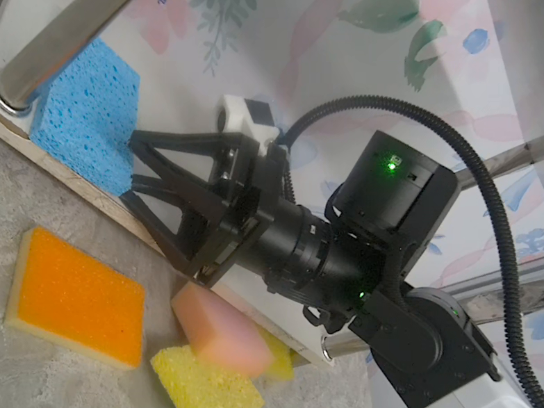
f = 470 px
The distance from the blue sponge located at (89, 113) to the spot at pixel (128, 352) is 17.4 cm.
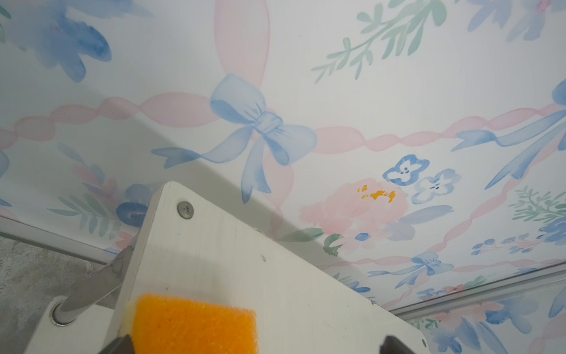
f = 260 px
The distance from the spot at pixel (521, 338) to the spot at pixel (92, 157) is 99.8 cm.
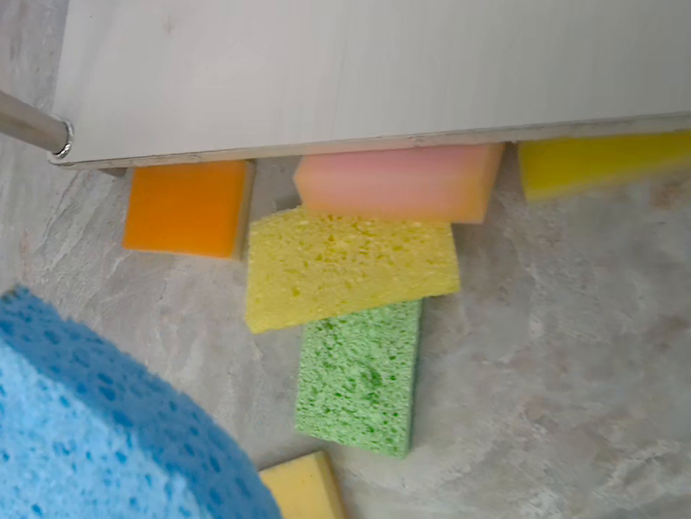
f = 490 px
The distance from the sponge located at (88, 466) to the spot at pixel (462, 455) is 25.7 cm.
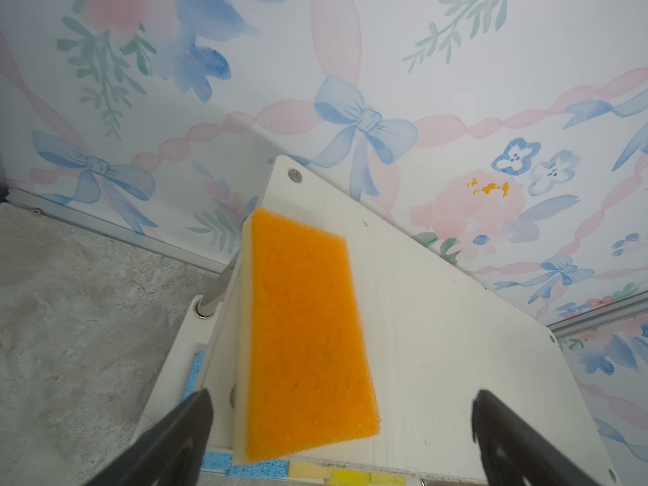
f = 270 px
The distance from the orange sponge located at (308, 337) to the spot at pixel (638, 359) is 90.1 cm.
